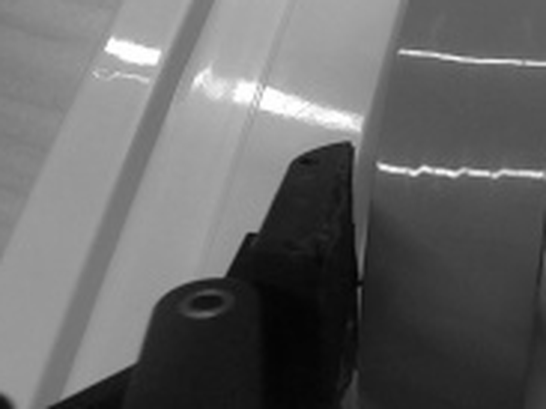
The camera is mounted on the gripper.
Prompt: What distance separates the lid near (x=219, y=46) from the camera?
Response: 0.153 metres

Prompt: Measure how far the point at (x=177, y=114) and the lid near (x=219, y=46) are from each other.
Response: 0.019 metres

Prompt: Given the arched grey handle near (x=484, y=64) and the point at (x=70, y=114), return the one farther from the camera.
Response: The point at (x=70, y=114)

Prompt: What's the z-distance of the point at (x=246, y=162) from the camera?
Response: 0.142 metres

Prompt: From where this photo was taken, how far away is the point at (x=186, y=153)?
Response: 0.145 metres

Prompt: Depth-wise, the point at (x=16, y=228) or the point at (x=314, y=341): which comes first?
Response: The point at (x=314, y=341)

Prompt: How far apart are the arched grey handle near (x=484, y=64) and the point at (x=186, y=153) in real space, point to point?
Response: 0.076 metres

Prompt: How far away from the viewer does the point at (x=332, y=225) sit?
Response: 0.078 metres

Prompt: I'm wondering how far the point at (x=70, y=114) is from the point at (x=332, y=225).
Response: 0.093 metres

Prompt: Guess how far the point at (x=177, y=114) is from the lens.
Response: 0.149 metres

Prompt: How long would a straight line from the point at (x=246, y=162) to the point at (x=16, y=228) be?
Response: 0.048 metres

